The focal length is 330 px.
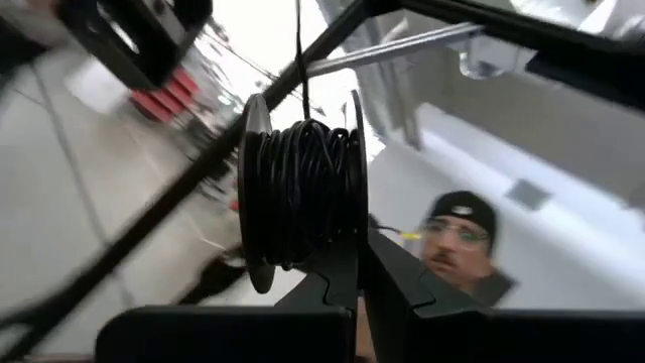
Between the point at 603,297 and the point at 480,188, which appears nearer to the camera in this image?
the point at 603,297

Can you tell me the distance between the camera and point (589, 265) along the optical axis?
2674 millimetres

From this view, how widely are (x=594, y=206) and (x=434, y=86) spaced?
182.8 centimetres

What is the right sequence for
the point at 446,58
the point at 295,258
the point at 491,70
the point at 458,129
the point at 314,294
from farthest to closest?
the point at 458,129 → the point at 446,58 → the point at 491,70 → the point at 295,258 → the point at 314,294

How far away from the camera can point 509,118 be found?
9.875 ft

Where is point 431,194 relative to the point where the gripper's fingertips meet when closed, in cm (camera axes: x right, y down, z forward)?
(111.5, 8.4, 331.0)

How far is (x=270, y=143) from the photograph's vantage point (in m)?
0.110

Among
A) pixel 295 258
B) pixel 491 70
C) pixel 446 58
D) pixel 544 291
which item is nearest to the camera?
pixel 295 258

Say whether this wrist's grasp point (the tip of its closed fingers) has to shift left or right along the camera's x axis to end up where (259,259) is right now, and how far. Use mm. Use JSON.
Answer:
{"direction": "left", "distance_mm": 32}

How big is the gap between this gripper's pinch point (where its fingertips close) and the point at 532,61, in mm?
494

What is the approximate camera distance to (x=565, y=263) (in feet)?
8.985

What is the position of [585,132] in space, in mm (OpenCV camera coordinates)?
(2022, -401, 2505)

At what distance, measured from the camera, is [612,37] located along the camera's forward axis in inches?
15.22

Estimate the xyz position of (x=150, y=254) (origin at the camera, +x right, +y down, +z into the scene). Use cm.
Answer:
(-161.9, 65.6, 302.3)

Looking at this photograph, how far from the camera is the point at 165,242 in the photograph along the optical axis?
3.383m

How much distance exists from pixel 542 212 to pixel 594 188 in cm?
46.0

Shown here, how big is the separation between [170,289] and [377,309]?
127.63 inches

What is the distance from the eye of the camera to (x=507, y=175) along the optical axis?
10.479 ft

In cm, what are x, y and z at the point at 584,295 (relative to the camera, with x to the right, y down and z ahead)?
(210.1, 90.4, 261.2)

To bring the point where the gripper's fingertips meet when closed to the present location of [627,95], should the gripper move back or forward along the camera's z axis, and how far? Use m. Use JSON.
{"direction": "forward", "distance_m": 0.281}

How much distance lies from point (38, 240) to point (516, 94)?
378.9 centimetres

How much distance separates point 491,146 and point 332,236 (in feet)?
12.132

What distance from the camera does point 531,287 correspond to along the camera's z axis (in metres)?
2.765

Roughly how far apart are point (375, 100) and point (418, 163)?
0.884 m

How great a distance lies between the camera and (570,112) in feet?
8.129

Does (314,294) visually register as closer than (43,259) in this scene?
Yes

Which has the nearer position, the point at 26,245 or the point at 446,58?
the point at 26,245
